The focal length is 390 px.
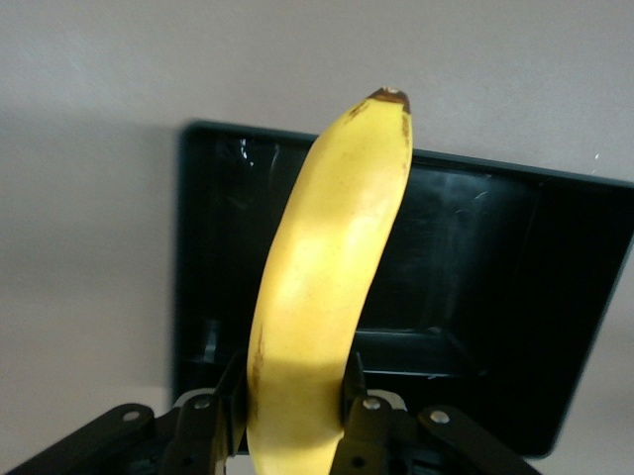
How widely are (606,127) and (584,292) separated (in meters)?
0.157

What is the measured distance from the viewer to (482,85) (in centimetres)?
32.6

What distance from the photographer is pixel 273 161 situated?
32.7 cm

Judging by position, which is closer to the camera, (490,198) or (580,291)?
(580,291)

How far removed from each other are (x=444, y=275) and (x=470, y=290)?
1.33 inches

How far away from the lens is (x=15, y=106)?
0.296 meters

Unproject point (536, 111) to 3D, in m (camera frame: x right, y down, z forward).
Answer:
(0.192, -0.116, 0.338)

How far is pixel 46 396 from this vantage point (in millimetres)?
372

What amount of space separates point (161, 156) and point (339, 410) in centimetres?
26.4

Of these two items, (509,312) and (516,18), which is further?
(509,312)

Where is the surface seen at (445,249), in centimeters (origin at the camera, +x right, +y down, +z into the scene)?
(12.0, 0.8, 36.8)

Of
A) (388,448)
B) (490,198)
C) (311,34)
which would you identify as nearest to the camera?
(388,448)

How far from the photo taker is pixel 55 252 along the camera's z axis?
332 mm

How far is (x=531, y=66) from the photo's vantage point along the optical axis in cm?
32.6

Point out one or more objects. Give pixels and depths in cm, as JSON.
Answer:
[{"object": "banana", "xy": [327, 287], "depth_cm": 11.9}, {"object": "box", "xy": [475, 287], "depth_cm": 38.4}]

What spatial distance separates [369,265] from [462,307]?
11.90 inches

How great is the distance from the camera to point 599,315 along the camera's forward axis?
303 millimetres

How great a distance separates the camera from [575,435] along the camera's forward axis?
0.459 metres
